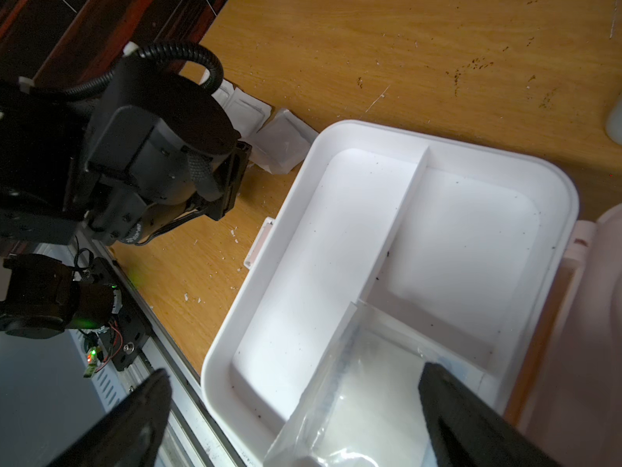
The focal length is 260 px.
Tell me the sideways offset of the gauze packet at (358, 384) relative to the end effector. Right by 40 millimetres
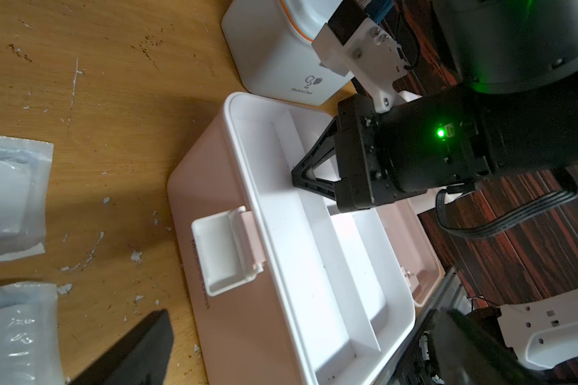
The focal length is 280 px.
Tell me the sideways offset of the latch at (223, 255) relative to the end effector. Left by 46 millimetres
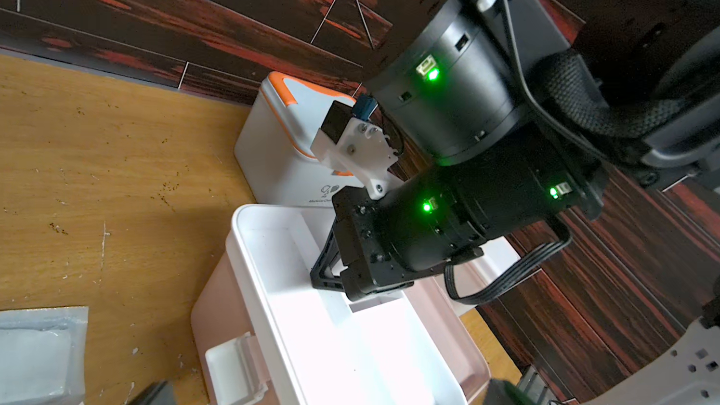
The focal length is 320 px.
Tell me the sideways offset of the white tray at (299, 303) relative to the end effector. Left by 19 millimetres
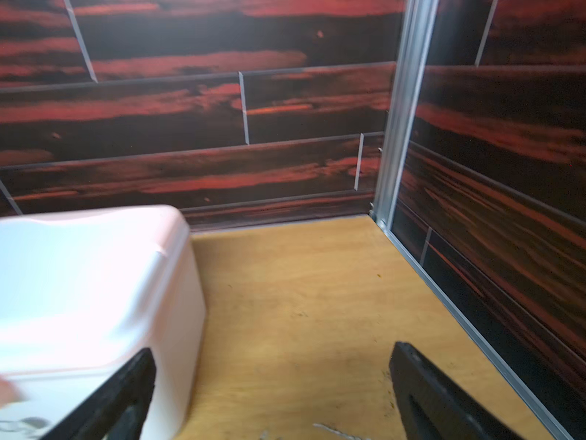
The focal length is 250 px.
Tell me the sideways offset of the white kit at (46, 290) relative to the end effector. Left by 161 millimetres
